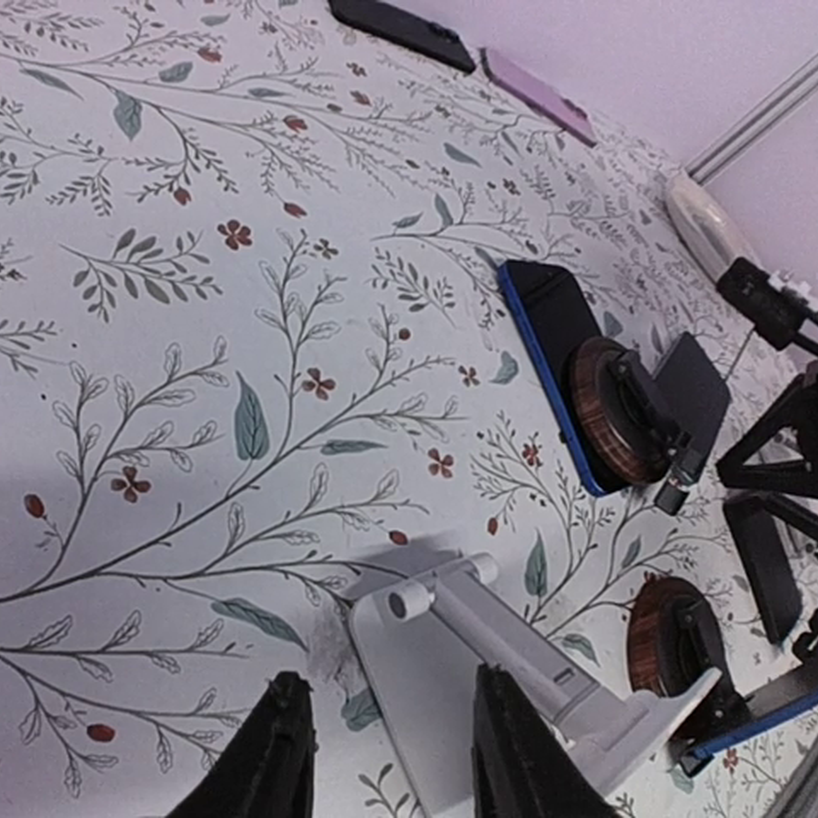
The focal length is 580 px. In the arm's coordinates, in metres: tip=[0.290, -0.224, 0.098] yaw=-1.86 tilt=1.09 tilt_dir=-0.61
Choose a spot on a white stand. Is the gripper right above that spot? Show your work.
White stand: at (425, 631)
Going straight down, the gripper lands at: (239, 700)
Offset right in the image ≈ 0.065 m
Offset up in the image ≈ 0.029 m
Image right, in the arm's axes = (cos(yaw), sin(yaw)) = (cos(-1.86), sin(-1.86)) = (-0.285, -0.958)
Image up, in the arm's axes = (-sin(yaw), cos(yaw)) = (0.958, -0.285)
Move = offset right * image right + offset up * image up = 0.065 * (-0.285, -0.958) + 0.029 * (0.958, -0.285) = (0.009, -0.071) m
New position = tip + move = (0.290, -0.224) + (0.009, -0.071) = (0.299, -0.295) m
Length of the move = sqrt(0.009^2 + (-0.071)^2) = 0.072 m
Lined up (within 0.02 m)? 0.072 >= 0.02, so no
